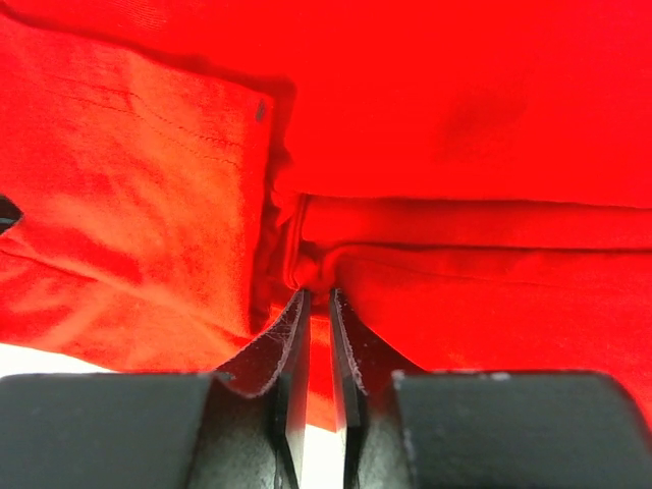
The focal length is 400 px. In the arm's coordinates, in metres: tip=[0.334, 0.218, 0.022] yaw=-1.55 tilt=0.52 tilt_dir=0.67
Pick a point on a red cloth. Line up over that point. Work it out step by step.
Red cloth: at (440, 160)
Spot straight below the gripper: (318, 301)
Gap right in the image ≈ 0.038 m
Gap up in the image ≈ 0.057 m
Image right, in the arm's axes = (cos(yaw), sin(yaw)) = (cos(-1.55), sin(-1.55)) = (0.021, -1.000)
Image up, in the arm's axes = (-sin(yaw), cos(yaw)) = (1.000, 0.021)
Move = gap right * image right + gap up * image up = 0.038 * (0.021, -1.000) + 0.057 * (1.000, 0.021) = (0.058, -0.037) m
New position = tip + move = (0.334, 0.218) + (0.058, -0.037) = (0.392, 0.181) m
Distance to move = sqrt(0.058^2 + (-0.037)^2) = 0.069 m
Already lined up (within 0.02 m)? 0.069 >= 0.02, so no
